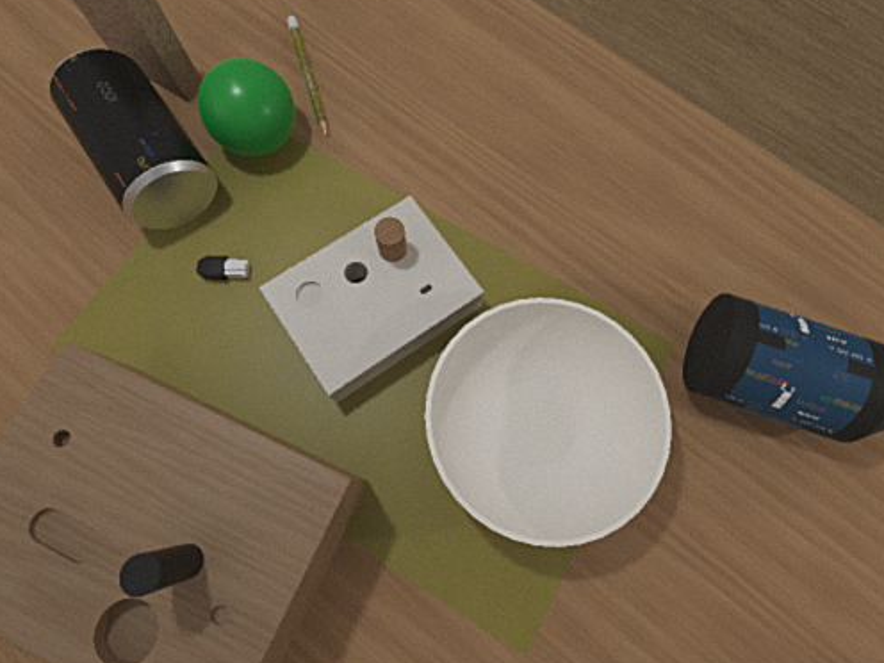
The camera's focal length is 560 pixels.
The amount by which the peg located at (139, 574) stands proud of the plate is 46 millimetres.
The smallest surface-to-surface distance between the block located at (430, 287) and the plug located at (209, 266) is 25 millimetres.
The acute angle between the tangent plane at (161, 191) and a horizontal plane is 90 degrees.
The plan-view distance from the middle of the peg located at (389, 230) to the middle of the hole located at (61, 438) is 215 millimetres.
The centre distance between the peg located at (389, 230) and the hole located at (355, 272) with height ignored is 30 millimetres.
